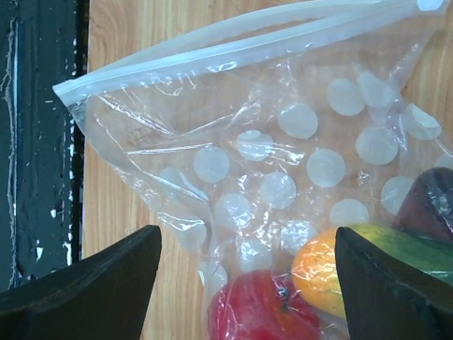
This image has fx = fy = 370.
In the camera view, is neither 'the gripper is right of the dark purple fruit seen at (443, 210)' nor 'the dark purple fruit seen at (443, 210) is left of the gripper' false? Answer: No
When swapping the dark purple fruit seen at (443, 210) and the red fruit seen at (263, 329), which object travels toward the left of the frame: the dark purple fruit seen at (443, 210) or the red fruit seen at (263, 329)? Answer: The dark purple fruit
